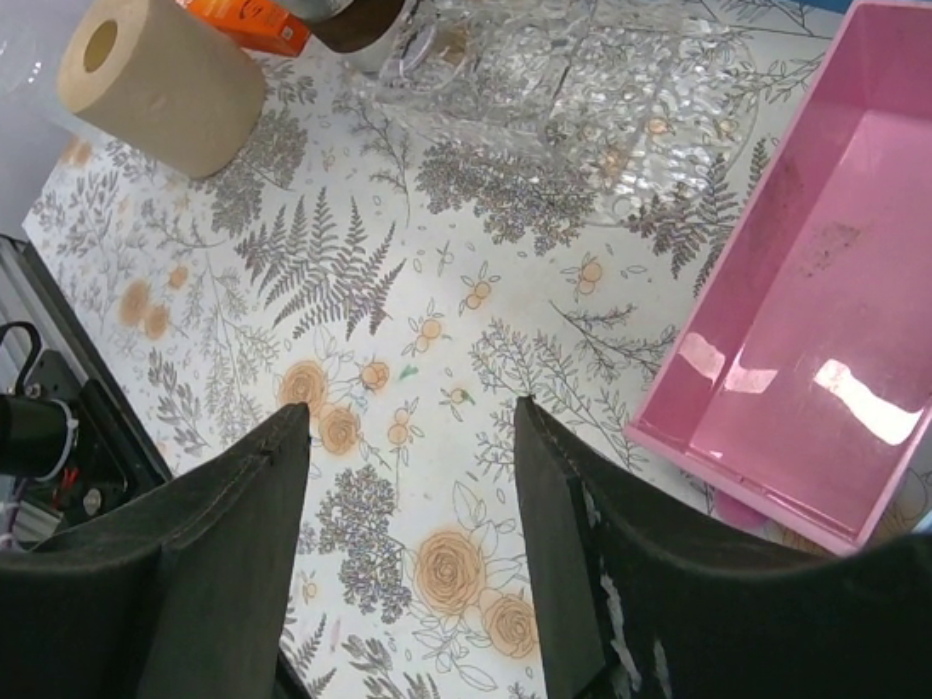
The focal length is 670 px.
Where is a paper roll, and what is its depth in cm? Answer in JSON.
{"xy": [150, 73], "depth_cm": 44.3}
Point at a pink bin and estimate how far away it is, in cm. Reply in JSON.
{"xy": [812, 366], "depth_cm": 26.3}
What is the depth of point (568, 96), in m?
0.361
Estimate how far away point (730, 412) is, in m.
0.276
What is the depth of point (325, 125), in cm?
46.8
